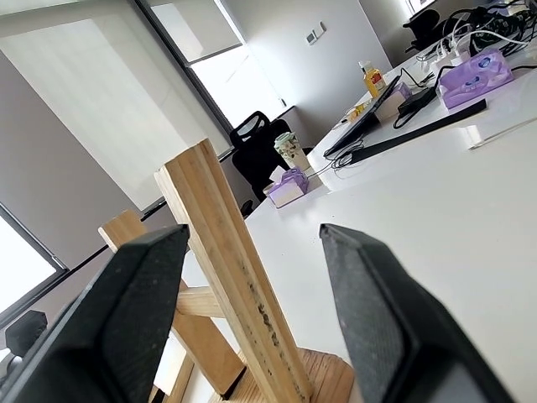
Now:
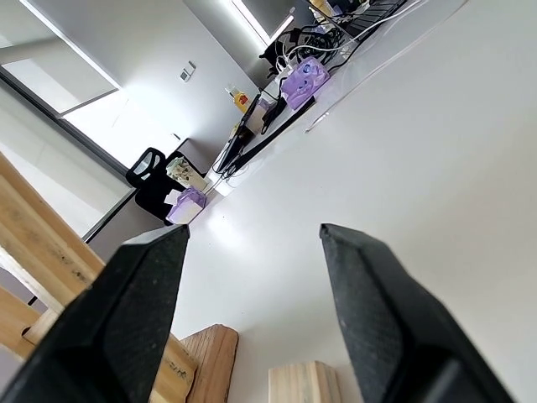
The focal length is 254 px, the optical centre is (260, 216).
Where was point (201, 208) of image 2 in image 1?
[302, 193]
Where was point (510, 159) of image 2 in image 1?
out of view
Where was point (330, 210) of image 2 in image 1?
[510, 281]
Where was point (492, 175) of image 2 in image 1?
out of view
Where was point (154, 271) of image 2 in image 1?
on the gripper
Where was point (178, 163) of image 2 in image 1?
[288, 138]
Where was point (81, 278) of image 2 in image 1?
[253, 293]
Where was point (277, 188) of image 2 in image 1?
[415, 211]
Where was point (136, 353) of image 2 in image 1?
on the gripper
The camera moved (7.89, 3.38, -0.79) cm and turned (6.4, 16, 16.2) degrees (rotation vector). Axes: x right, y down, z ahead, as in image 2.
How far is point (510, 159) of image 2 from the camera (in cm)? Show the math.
In image 1: out of view, so can't triangulate
Estimated depth ~ 15.3 cm
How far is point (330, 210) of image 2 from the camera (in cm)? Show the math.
In image 1: (510, 281)
Lens distortion: small
With the camera's turn undone = (510, 281) rotated by (-6.4, -16, -16.2) degrees = (411, 244)
Disparity in x = 411 - 330 = 81 px
Pixels from centre = 411 - 260 = 151 px
Depth = (focal length * move right - pixels from centre * move ahead) / disparity = (254 * 7.89 - 151 * (-0.79)) / 81 = (2004.06 - (-119.29)) / 81 = 2123.35 / 81 = 26.2 cm
